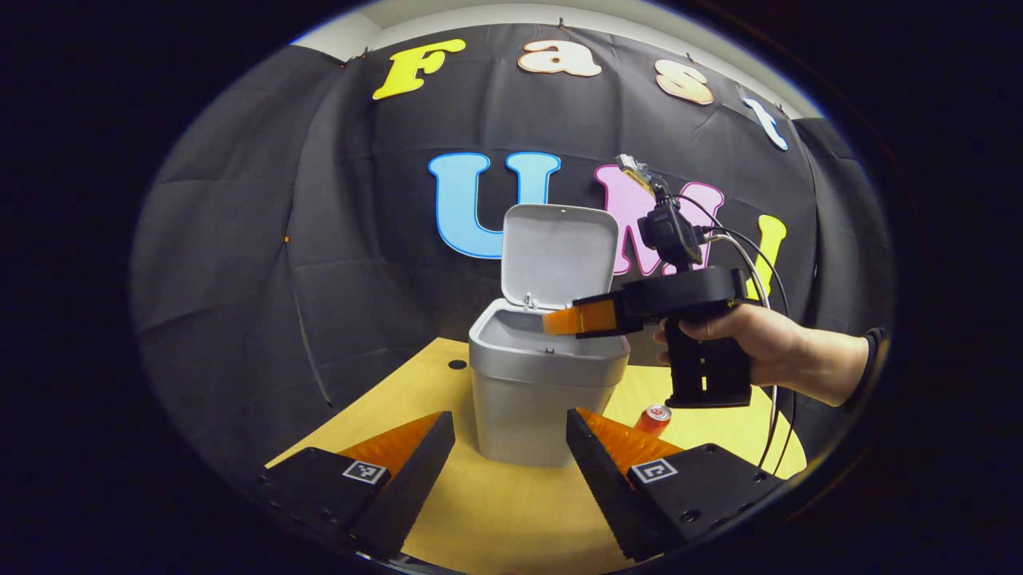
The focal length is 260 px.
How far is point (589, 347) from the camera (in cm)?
46.2
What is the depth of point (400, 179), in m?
0.572
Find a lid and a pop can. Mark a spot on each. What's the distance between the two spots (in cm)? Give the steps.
Lid: at (558, 255), depth ≈ 42.2 cm
Pop can: at (654, 418), depth ≈ 36.0 cm
Offset across the image ≈ 37.5 cm
Depth offset = 42.2 − 36.0 = 6.2 cm
Distance = √(offset across the image² + depth offset²) = √(37.5² + 6.2²) = 38.0 cm
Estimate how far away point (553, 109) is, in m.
0.458
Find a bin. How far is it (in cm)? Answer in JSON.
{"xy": [543, 383], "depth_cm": 28.6}
